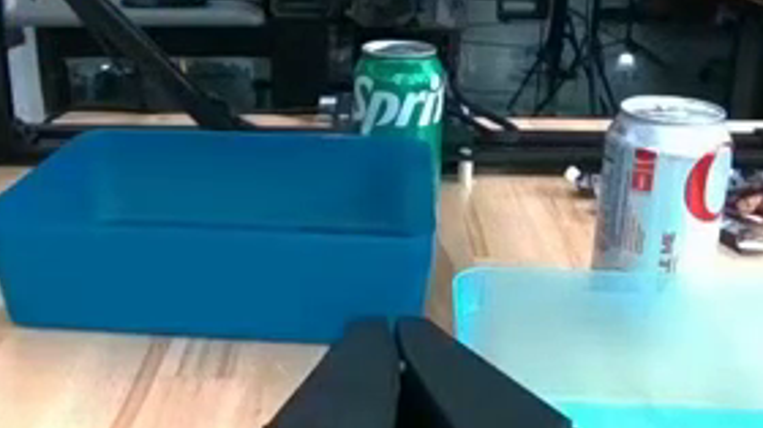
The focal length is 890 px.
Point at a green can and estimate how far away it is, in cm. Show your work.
Pixel: (399, 99)
Opposite edges: (352, 101), (441, 108)
Apparent size = √((441 - 352)² + (108 - 101)²) = 89 px
Physical size ≈ 6.4 cm
Distance from the camera = focal length × physical size / apparent size = 890 × 6.4 / 89 = 64.0 cm
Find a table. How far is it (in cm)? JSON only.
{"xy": [164, 426], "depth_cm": 41.2}
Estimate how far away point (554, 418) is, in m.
0.077
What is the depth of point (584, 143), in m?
0.792
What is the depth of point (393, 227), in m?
0.630
